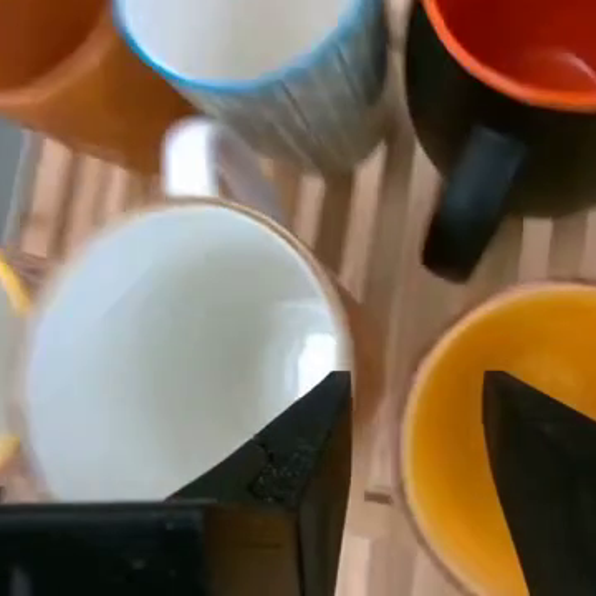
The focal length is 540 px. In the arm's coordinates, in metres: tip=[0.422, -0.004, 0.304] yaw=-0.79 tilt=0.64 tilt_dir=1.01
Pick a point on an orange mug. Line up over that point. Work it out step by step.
Orange mug: at (30, 58)
Where the gripper would land: (434, 415)
Offset right in the image ≈ -0.165 m
Offset up in the image ≈ 0.151 m
Image right, in the arm's axes = (cos(yaw), sin(yaw)) = (cos(-0.79), sin(-0.79)) = (0.704, -0.710)
Image up, in the arm's axes = (-sin(yaw), cos(yaw)) = (0.710, 0.704)
Move = offset right × image right + offset up × image up = -0.165 × (0.704, -0.710) + 0.151 × (0.710, 0.704) = (-0.009, 0.223) m
New position = tip + move = (0.422, -0.004) + (-0.009, 0.223) = (0.413, 0.219) m
Distance to move = √((-0.009)² + 0.223²) = 0.223 m
Lined up already (within 0.02 m)? 0.223 ≥ 0.02, so no
